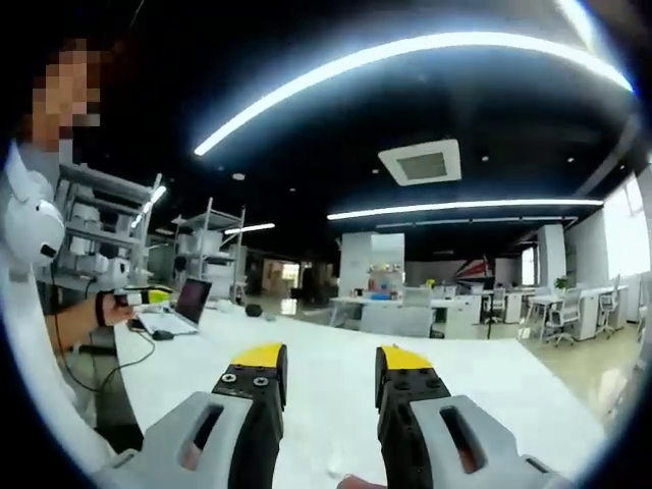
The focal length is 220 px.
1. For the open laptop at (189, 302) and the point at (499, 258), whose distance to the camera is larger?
point at (499, 258)
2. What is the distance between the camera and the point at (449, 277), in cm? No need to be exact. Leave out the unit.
471
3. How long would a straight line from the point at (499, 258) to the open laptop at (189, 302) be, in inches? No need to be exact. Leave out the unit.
240
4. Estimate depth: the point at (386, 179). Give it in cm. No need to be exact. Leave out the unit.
307
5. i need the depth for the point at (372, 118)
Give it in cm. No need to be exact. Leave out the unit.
188
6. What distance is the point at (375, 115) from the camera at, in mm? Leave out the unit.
1831
